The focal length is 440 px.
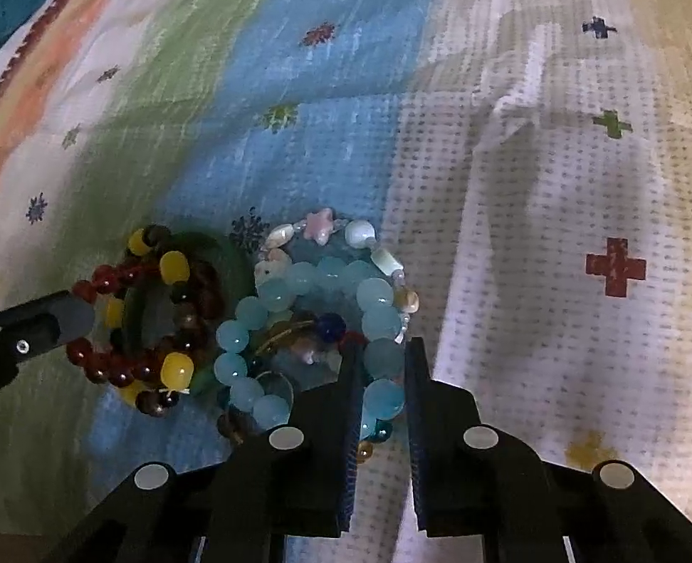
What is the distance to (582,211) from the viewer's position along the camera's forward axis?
0.128 meters

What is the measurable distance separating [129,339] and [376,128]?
142 mm

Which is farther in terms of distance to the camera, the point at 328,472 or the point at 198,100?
the point at 198,100

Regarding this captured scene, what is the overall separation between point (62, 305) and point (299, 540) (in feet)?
0.404

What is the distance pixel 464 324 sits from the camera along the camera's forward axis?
0.435 feet

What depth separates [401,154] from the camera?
6.31 inches

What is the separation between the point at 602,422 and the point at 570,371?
0.063 ft

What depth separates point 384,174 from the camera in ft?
0.525

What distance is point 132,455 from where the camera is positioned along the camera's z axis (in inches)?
6.38

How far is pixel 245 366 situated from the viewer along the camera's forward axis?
0.482 ft

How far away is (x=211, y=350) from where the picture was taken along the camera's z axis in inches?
6.09

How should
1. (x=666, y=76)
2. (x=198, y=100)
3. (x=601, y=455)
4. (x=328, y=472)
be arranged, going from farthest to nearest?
(x=198, y=100) → (x=666, y=76) → (x=601, y=455) → (x=328, y=472)

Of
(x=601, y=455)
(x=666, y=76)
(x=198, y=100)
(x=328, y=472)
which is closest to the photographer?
(x=328, y=472)

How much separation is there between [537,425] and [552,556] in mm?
71

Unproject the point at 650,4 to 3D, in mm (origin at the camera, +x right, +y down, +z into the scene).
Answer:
(146, -134, 143)

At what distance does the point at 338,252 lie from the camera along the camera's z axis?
0.514 feet

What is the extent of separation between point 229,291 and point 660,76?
19.5 centimetres

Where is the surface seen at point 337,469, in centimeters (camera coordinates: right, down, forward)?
(-0.2, 3.5, 7.7)

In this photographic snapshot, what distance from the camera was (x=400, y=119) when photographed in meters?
0.165

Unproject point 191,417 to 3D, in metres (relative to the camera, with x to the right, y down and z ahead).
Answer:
(-0.061, 0.054, 0.159)

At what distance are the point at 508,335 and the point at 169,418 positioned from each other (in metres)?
0.132

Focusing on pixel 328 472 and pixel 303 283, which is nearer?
pixel 328 472

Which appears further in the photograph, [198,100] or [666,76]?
[198,100]
